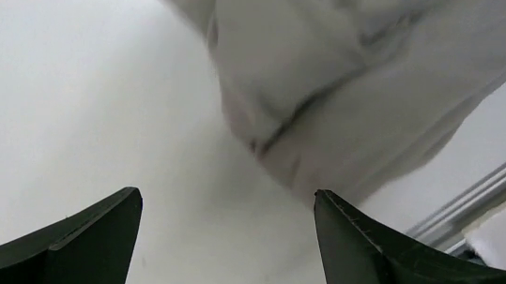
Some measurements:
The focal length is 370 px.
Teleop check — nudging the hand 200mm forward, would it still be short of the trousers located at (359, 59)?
no

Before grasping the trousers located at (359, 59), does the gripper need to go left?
no

